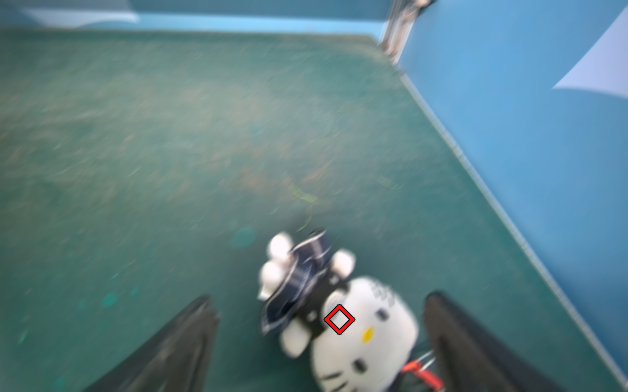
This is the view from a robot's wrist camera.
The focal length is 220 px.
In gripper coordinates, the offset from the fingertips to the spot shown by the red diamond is 0.9cm right, 2.7cm down and 1.5cm forward.
